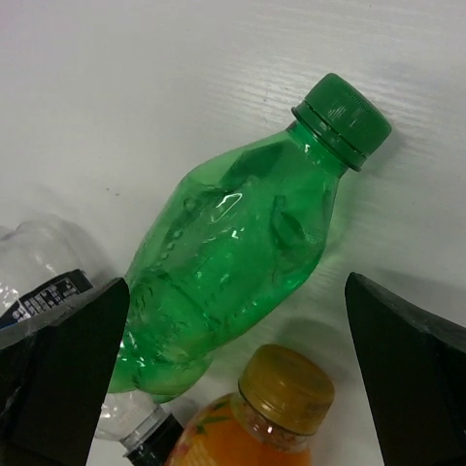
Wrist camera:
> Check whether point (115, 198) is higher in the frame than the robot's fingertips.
Yes.
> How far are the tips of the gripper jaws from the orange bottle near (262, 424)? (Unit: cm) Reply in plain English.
Close to 6.0 cm.
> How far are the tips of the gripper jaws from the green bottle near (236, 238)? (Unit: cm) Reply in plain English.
The gap is 2.4 cm.
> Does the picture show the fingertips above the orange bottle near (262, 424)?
Yes.
